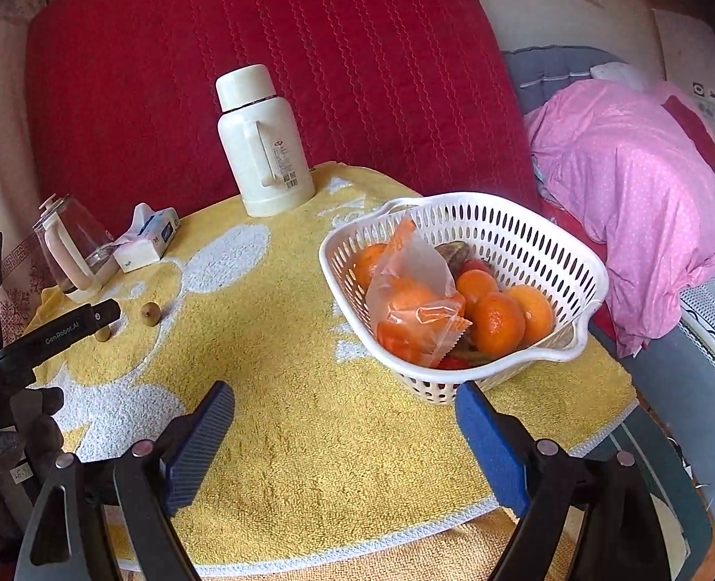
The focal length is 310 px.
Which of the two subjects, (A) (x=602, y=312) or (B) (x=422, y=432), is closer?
(B) (x=422, y=432)

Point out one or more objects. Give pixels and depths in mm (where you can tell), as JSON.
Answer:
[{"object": "pink bed", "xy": [635, 175]}, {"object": "white plastic basket", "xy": [505, 225], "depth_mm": 233}]

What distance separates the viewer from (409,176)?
887 mm

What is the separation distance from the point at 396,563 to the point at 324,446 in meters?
0.09

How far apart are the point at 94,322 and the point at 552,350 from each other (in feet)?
0.83

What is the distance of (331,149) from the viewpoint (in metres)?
0.83

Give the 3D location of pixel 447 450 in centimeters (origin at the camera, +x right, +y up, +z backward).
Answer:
(5.2, -8.9, -15.1)

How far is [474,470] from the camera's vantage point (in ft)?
0.45

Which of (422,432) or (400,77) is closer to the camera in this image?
(422,432)

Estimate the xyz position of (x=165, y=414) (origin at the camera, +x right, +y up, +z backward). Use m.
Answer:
(-0.157, -0.101, -0.203)

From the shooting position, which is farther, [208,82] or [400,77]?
[400,77]

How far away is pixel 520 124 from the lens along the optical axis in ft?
2.89

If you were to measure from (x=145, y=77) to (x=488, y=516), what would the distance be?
1.16m

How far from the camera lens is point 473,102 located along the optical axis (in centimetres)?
83.5

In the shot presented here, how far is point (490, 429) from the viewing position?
8.1 centimetres

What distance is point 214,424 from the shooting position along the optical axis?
9.1 centimetres

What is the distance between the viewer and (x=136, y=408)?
0.686 feet

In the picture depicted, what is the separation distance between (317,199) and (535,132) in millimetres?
1112
